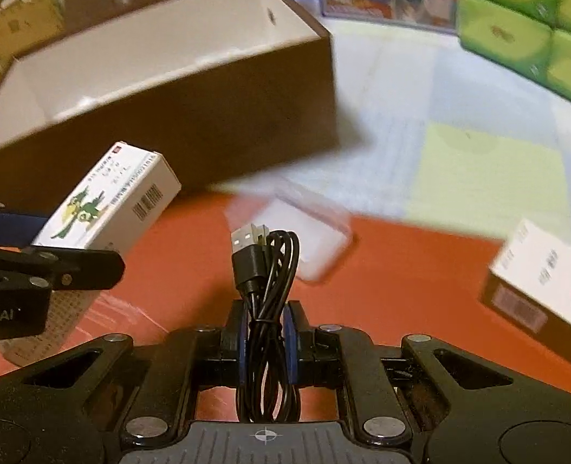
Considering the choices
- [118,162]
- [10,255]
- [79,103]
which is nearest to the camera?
[10,255]

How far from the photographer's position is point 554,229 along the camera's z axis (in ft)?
0.931

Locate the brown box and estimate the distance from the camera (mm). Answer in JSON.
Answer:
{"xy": [180, 109], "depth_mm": 293}

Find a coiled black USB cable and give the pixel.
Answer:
(266, 272)

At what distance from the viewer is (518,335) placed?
239mm

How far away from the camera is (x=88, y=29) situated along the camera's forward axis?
41.7cm

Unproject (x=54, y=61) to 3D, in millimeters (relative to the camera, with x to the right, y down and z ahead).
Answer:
(-298, -219, 430)

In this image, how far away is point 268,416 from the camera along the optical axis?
0.117 meters

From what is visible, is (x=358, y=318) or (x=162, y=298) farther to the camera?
(x=162, y=298)

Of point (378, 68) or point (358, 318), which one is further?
point (378, 68)

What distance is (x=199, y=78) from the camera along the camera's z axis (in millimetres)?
278

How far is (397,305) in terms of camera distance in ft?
0.888

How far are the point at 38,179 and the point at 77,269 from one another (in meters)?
0.194

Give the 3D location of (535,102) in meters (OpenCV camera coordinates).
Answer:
(0.290, -0.144, 0.384)

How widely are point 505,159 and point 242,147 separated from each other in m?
0.245

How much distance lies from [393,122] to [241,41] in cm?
24.8

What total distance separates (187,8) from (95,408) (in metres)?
0.500

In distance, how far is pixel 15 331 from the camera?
0.359 feet

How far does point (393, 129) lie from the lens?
384 millimetres

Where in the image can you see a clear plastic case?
(310, 239)
